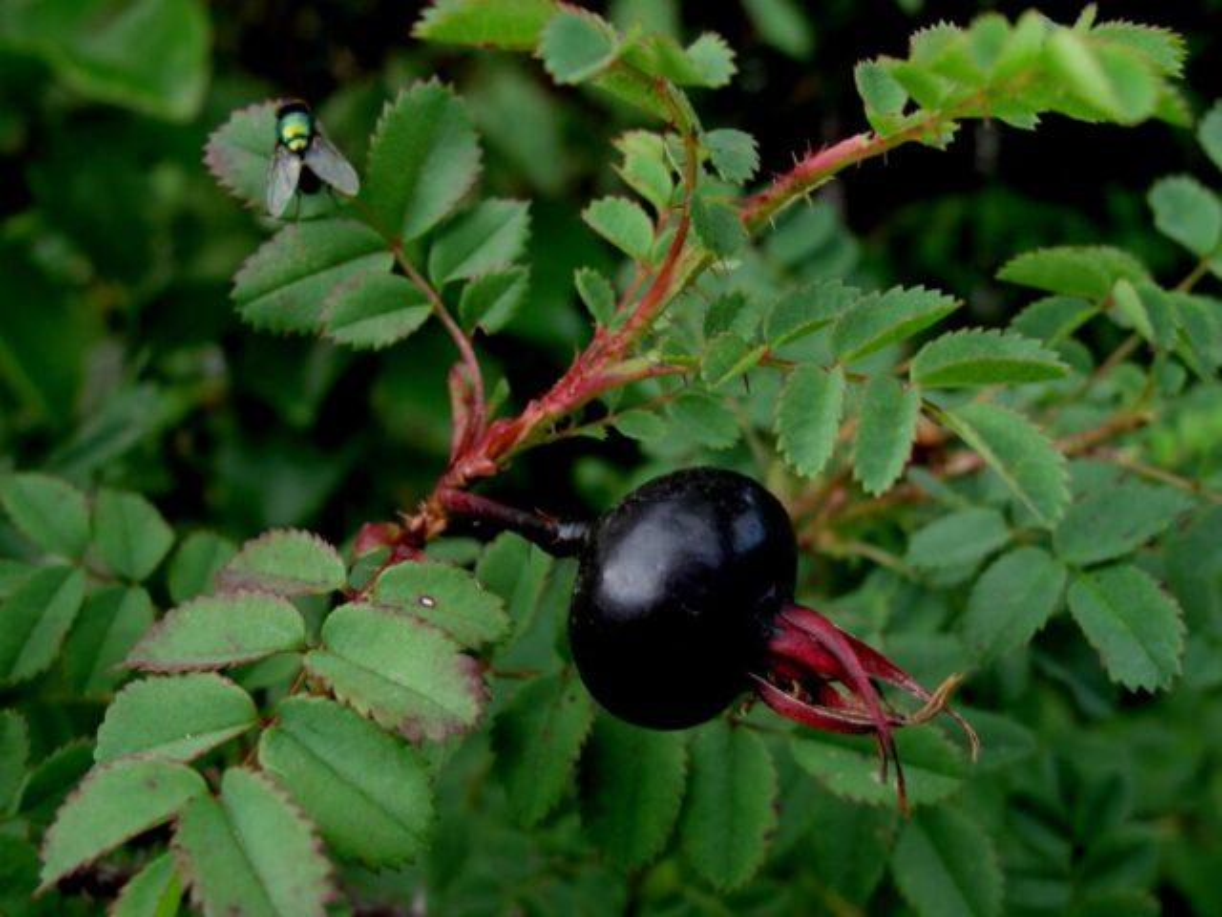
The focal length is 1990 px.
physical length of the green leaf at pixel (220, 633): 0.01 metres.
